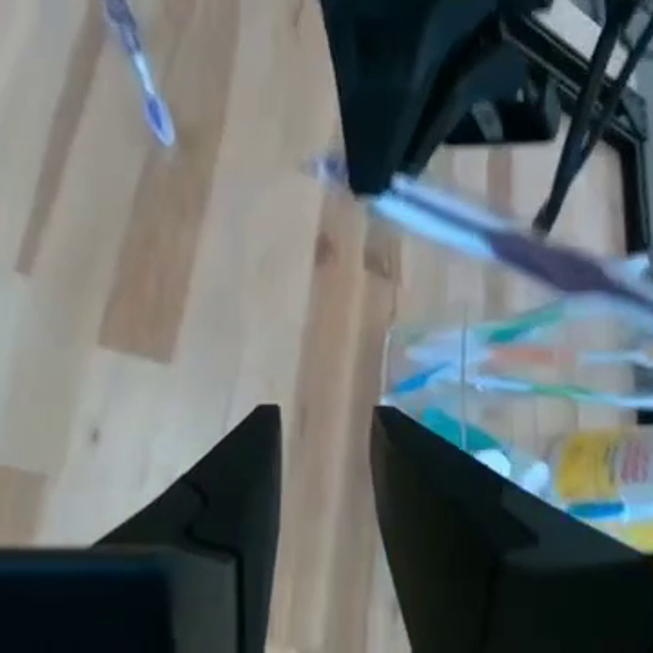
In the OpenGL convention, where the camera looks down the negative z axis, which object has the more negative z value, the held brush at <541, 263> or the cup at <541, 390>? The cup
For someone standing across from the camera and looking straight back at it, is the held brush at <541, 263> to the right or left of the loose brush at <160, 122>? Left
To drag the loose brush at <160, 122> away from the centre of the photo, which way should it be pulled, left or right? Left
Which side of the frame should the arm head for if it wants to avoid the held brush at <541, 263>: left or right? Left
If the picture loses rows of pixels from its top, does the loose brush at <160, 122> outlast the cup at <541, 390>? No
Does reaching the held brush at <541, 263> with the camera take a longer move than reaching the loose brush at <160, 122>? No
